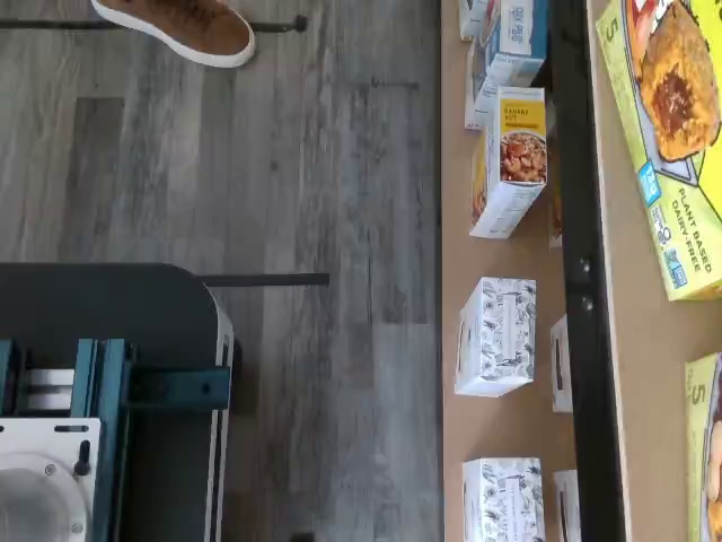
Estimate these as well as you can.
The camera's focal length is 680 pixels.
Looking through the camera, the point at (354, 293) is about 1046 millimeters away.
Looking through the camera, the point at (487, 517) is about 736 millimeters away.
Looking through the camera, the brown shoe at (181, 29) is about 1129 millimeters away.
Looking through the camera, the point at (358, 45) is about 1151 millimeters away.
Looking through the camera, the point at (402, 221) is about 1072 millimeters away.
